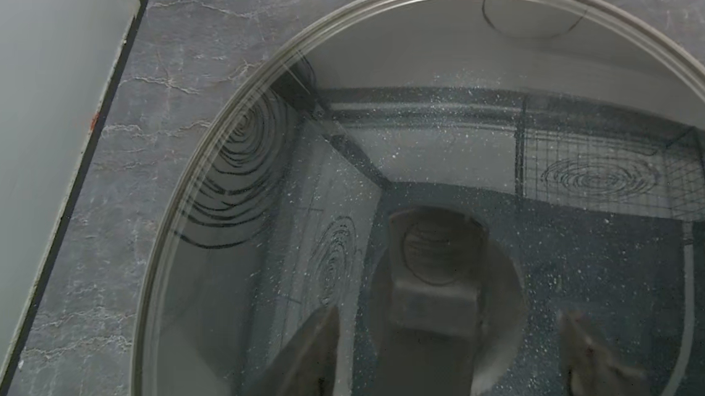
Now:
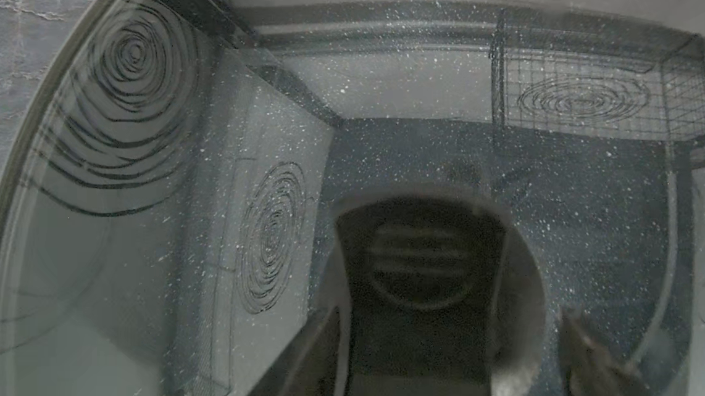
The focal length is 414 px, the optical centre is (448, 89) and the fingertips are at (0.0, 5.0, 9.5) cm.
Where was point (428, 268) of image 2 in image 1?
[440, 256]
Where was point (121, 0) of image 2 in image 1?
[251, 91]
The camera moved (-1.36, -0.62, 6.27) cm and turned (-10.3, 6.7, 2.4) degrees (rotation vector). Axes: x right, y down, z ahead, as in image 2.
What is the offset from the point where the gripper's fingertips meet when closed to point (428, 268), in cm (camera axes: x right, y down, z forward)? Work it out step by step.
Same point in image 1: (440, 256)
Lens distortion: small
Corrected for the turn = (440, 256) rotated by (10.3, -6.7, -2.4) degrees = (398, 177)
Shift in y = 177 - 268 = -91 px
Pixels from centre = 177 - 89 = 88 px
Depth = (focal length * move down - pixels from centre * move ahead) / shift = (414 * (-0.62) - 88 * 6.27) / (-91) = (-256.68 - 551.76) / (-91) = -808.44 / (-91) = 8.9 cm
Right of the camera: about -0.4 cm
Down from the camera: about 3.6 cm
Offset = (right, down, depth) - fingertips = (-0.4, 3.6, 8.9) - (0.0, 5.0, 9.5) = (-0.4, -1.4, -0.6) cm
Between the fingers? maybe
